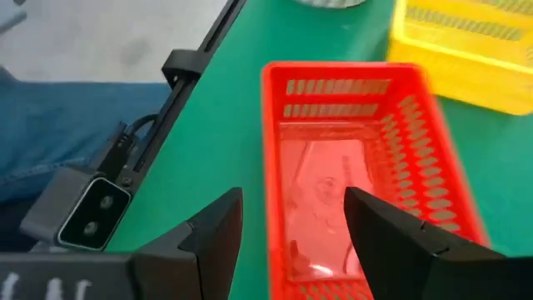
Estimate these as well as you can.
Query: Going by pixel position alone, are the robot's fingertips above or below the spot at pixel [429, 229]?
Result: The robot's fingertips appear above the spot at pixel [429, 229] in the image.
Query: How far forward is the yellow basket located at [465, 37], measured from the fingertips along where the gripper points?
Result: Approx. 20.3 cm.
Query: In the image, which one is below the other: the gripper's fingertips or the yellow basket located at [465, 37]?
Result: In the image, the gripper's fingertips are below the yellow basket located at [465, 37].
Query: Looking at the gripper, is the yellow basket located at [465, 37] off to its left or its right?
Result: Right for the yellow basket located at [465, 37].
